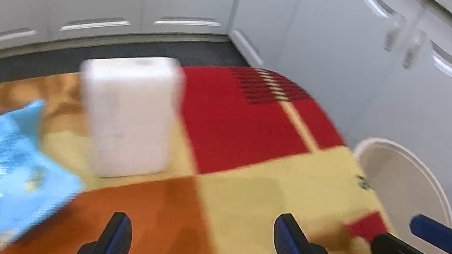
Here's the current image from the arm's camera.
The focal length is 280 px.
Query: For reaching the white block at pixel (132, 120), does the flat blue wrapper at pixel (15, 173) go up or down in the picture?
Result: up
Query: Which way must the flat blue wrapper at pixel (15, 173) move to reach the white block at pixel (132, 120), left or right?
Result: right
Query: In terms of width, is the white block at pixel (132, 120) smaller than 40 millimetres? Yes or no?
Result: no
